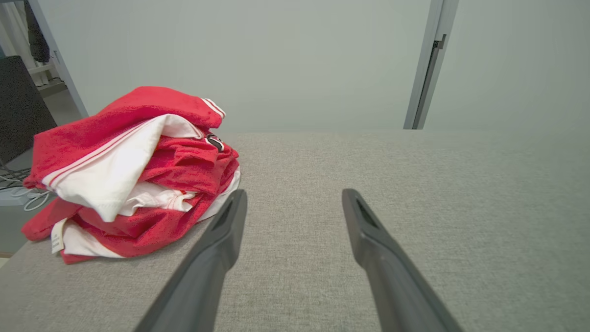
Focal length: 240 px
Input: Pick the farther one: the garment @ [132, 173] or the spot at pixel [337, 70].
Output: The spot at pixel [337, 70] is further away.
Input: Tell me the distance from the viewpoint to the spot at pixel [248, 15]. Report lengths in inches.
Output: The camera is 23.0 in from the spot at pixel [248, 15].
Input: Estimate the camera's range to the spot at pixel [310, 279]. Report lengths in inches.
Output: Estimated at 7.3 in.
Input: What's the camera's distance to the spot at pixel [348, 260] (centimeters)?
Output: Around 19.6 cm.
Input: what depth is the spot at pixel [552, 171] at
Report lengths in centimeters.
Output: It's roughly 29.9 cm from the lens.
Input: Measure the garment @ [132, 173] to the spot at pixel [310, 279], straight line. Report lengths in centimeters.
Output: Just about 16.7 cm.
